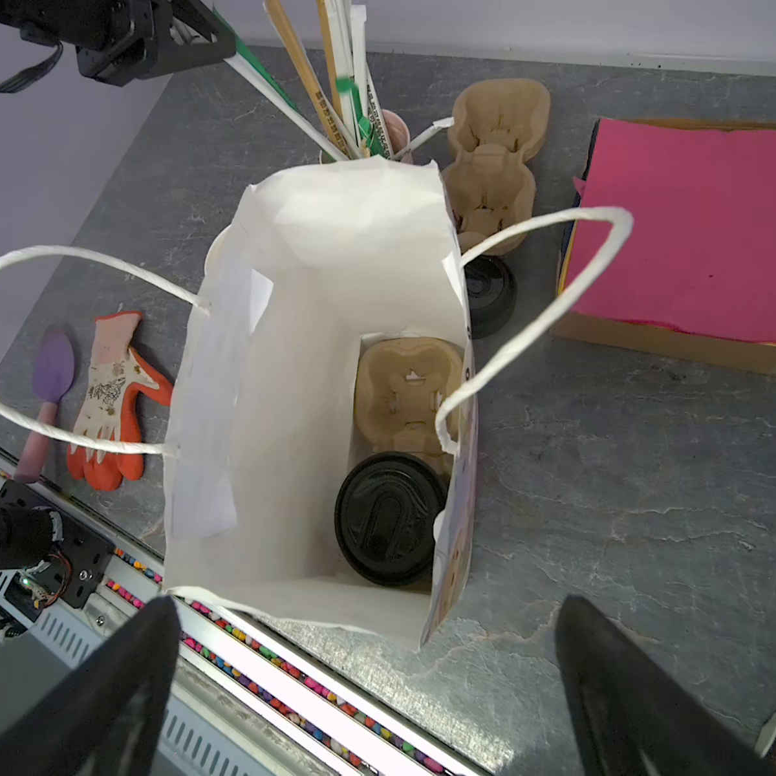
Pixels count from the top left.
Q1. Which way to the pink paper sheet near (x=723, y=268) from the tool tip, left or right?
A1. right

Q2. Where's the black lid near (x=390, y=496) relative to the claw, left or right?
A2. right

Q3. Teleop check — nudging the hand 30 inches forward, would it still be short of the pink paper sheet near (x=723, y=268)? Answer yes or no.
A3. no

Q4. fingertips to the black lid near (x=390, y=496), forward component along the approach axis only?
A4. 7.4 inches

